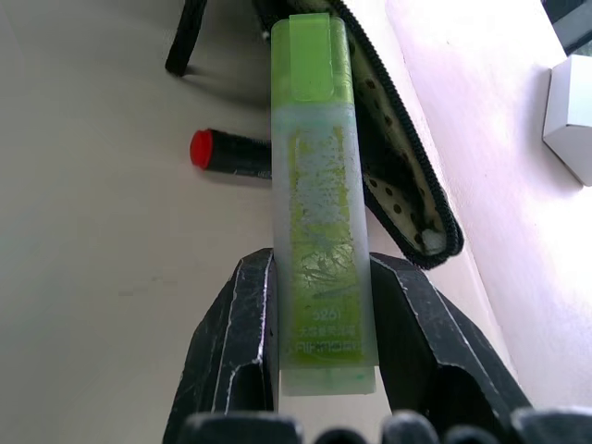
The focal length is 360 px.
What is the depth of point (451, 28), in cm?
36.3
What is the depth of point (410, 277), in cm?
7.7
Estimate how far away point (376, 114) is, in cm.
14.2
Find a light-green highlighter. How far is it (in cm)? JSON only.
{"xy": [327, 335], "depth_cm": 8.2}
